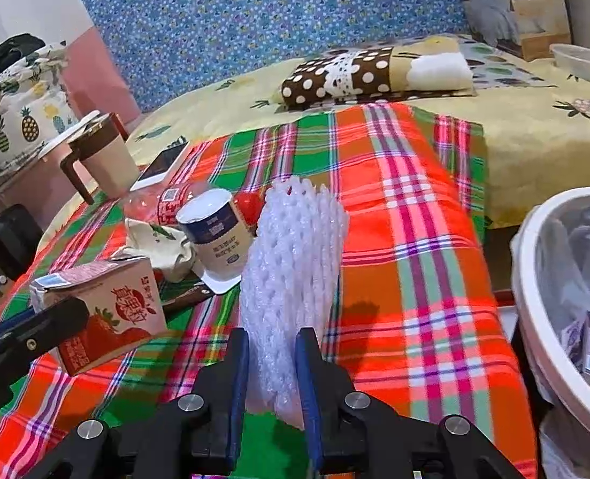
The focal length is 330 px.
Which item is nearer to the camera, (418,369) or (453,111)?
(418,369)

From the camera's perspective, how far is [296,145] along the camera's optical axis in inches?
15.86

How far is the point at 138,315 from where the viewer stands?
0.563 ft

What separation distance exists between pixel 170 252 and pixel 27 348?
16.9 centimetres

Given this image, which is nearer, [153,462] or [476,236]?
[153,462]

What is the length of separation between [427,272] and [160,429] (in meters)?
0.192

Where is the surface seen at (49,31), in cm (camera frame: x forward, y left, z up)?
(99.7, 112.3, 102.6)

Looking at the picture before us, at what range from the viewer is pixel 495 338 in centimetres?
15.9

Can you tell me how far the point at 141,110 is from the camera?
146.1cm

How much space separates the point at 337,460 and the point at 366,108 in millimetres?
464

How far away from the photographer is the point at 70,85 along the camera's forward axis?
1297 millimetres

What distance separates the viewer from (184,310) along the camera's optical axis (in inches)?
9.86

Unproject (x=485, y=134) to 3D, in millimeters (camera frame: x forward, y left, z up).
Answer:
(490, -338, 186)

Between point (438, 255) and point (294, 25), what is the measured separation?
1354 millimetres

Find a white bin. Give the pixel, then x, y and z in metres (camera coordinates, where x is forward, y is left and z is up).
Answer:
(537, 357), at (0.148, -0.147, -0.067)

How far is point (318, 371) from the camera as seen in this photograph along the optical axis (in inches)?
3.59

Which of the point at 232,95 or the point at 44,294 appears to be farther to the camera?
the point at 232,95

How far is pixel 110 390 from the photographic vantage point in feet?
0.655
